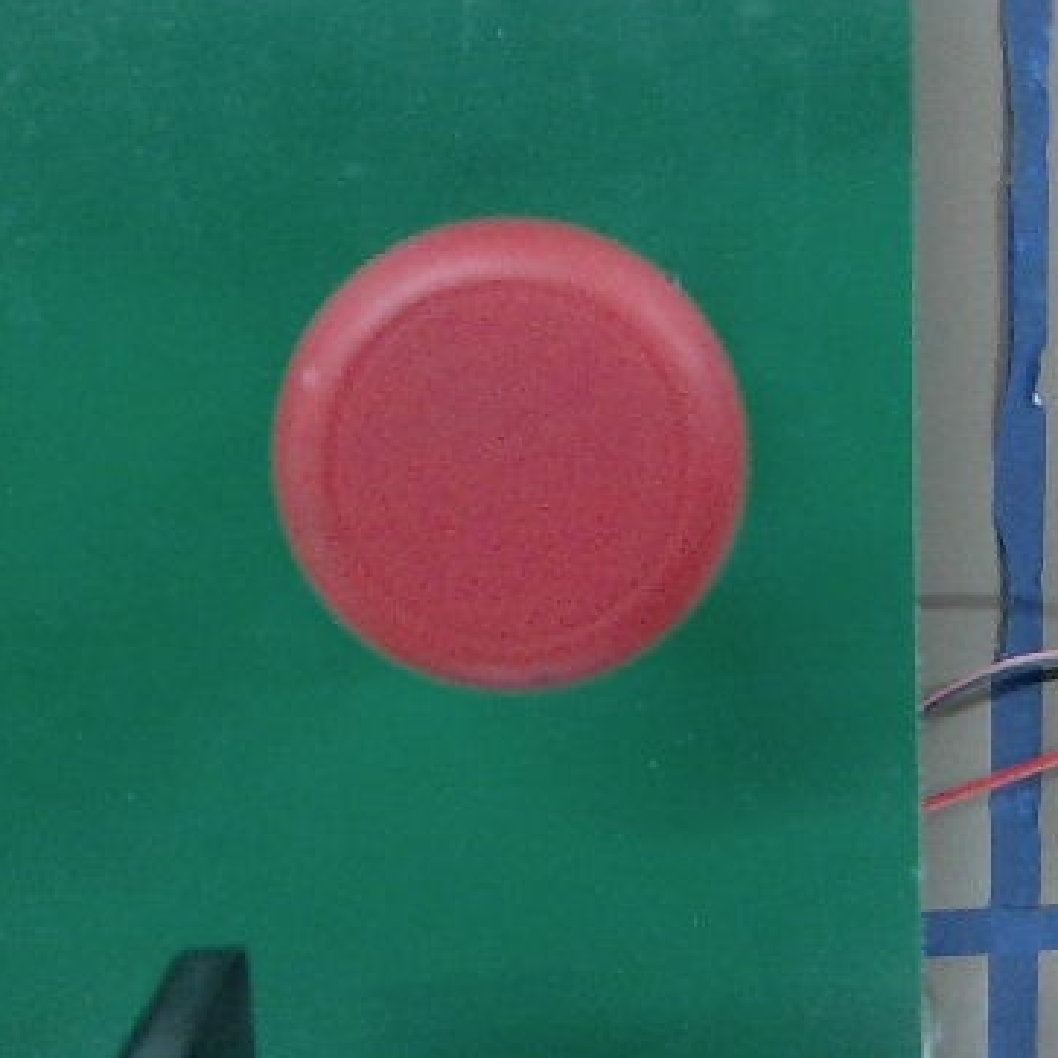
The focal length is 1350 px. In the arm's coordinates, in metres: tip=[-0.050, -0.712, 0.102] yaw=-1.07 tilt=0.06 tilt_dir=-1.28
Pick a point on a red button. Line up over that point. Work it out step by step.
Red button: at (511, 438)
Spot straight below the gripper: (626, 871)
Gap right in the image ≈ -0.016 m
Gap up in the image ≈ 0.063 m
Image right, in the arm's axes = (cos(yaw), sin(yaw)) = (cos(-1.07), sin(-1.07)) = (0.480, -0.877)
Image up, in the arm's axes = (-sin(yaw), cos(yaw)) = (0.877, 0.480)
Move = gap right × image right + gap up × image up = -0.016 × (0.480, -0.877) + 0.063 × (0.877, 0.480) = (0.048, 0.044) m
Target = tip + move = (-0.050, -0.712) + (0.048, 0.044) = (-0.002, -0.668) m
Distance to move = √(0.048² + 0.044²) = 0.065 m
Lined up to begin with (within 0.02 m)? 0.065 ≥ 0.02, so no
